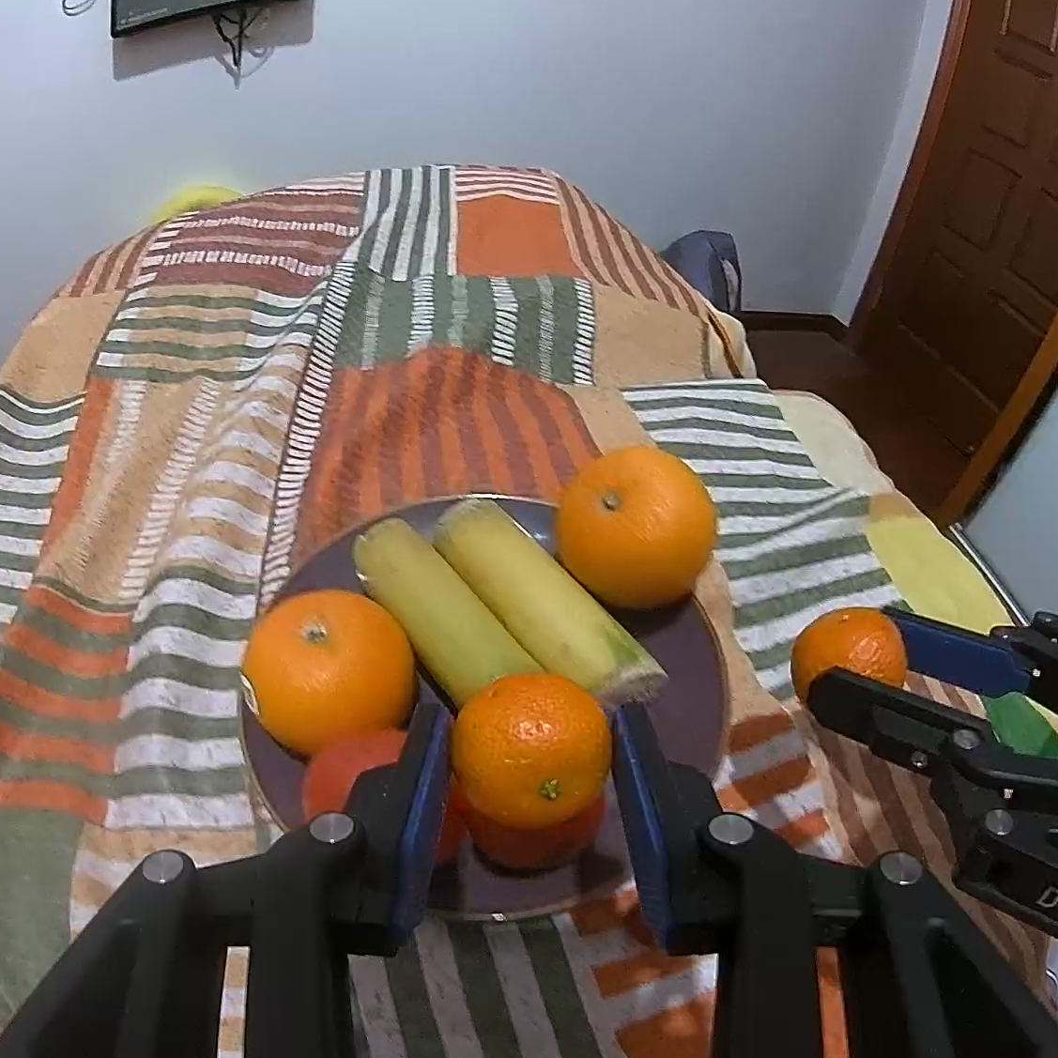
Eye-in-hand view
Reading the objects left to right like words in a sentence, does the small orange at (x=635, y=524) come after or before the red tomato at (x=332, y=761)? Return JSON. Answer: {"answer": "after"}
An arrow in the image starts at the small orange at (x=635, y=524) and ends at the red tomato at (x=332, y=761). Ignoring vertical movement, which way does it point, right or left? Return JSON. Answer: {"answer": "left"}
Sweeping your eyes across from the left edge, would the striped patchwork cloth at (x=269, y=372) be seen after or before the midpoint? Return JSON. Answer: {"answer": "before"}
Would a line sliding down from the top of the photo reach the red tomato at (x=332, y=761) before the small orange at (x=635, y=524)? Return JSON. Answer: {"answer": "no"}
